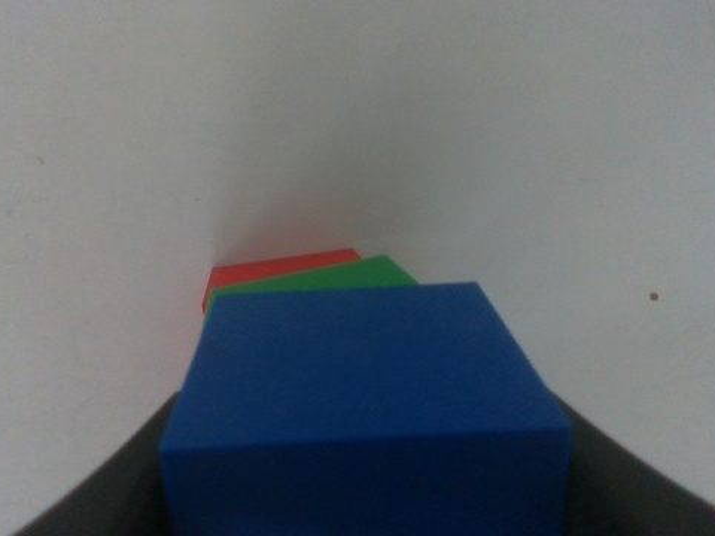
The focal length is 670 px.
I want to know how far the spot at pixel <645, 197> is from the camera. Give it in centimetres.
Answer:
The spot at pixel <645, 197> sits 26.5 centimetres from the camera.
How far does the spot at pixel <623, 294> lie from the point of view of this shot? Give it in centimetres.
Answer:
The spot at pixel <623, 294> sits 26.8 centimetres from the camera.
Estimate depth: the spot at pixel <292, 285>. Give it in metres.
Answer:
In this image, the depth of the spot at pixel <292, 285> is roughly 0.198 metres.
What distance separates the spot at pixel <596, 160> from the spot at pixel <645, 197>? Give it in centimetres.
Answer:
Straight-line distance, the spot at pixel <596, 160> to the spot at pixel <645, 197>: 2.6 centimetres.
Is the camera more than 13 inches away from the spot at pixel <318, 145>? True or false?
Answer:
false
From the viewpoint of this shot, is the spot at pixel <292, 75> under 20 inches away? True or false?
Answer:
true
